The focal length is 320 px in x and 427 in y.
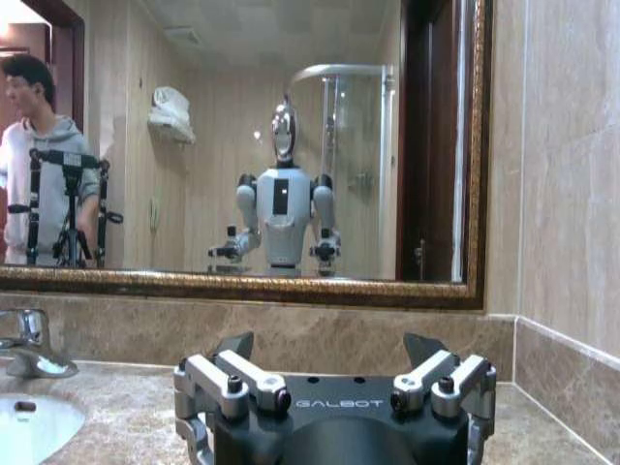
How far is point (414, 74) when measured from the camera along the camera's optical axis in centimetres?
187.4

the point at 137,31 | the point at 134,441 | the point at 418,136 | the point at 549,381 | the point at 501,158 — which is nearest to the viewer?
the point at 134,441

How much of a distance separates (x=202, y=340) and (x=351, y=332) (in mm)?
368

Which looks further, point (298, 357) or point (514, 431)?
point (298, 357)

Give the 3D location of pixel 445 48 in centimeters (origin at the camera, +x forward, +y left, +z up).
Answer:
(159.4, -66.6, 72.4)

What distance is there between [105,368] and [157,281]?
202 mm

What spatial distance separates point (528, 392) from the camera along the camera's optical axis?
0.710 meters

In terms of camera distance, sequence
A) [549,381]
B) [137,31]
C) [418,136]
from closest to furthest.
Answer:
[549,381] < [418,136] < [137,31]

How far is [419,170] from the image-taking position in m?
1.882

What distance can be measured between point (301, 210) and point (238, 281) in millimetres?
599

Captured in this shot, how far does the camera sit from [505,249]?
0.778 meters

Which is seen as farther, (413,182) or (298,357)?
(413,182)

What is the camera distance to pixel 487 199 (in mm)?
771

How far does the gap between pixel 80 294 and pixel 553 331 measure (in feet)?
3.604

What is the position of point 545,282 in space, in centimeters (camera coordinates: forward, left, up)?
(67.2, -49.6, -6.9)

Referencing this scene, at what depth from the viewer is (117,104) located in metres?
2.180

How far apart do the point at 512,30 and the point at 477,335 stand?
1.829 ft

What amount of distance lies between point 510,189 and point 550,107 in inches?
6.34

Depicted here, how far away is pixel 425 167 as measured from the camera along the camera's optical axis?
1.823 meters

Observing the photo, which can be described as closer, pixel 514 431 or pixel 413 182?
pixel 514 431

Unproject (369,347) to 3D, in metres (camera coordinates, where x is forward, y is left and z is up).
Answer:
(0.774, -0.137, -0.198)

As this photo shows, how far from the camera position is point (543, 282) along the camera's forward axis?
0.679m

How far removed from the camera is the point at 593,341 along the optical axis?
1.791ft
